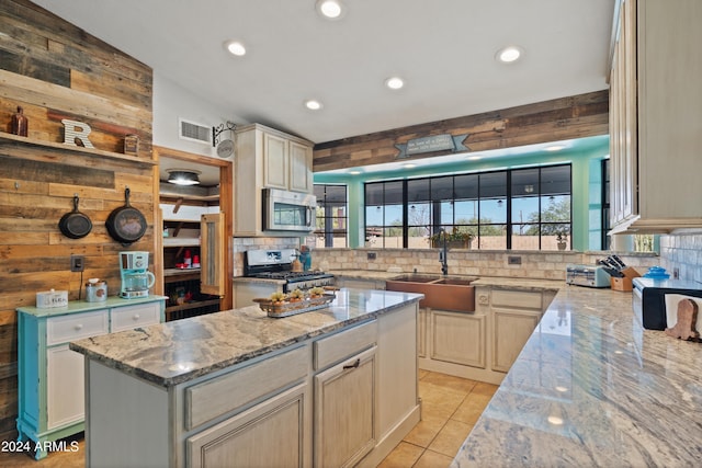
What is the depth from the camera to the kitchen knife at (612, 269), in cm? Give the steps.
Edge pixels: (603, 260), (621, 277)
Physical size across the view ≈ 19.3 cm
Size in pixels = sqrt((621 - 603)^2 + (277 - 260)^2) = 25 px
Focal length ≈ 370 px
Distance = focal length * physical size / size in pixels = 370 * 19.3 / 25 = 285.6 cm
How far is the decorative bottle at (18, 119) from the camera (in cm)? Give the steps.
Edge pixels: (19, 105), (19, 136)
Physical size across the view ≈ 20.8 cm
Size in pixels = 136 - 105 = 31 px
Distance = focal length * physical size / size in pixels = 370 * 20.8 / 31 = 248.3 cm
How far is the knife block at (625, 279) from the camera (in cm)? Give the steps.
Edge pixels: (610, 277), (639, 277)
Physical size across the view ≈ 22.2 cm
Size in pixels = 639 - 610 = 29 px
Distance = focal length * physical size / size in pixels = 370 * 22.2 / 29 = 283.2 cm
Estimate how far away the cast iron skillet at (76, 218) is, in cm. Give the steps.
Edge pixels: (72, 197), (91, 231)
Physical size across the view ≈ 30.0 cm
Size in pixels = sqrt((91 - 72)^2 + (231 - 197)^2) = 39 px
Distance = focal length * physical size / size in pixels = 370 * 30.0 / 39 = 284.6 cm
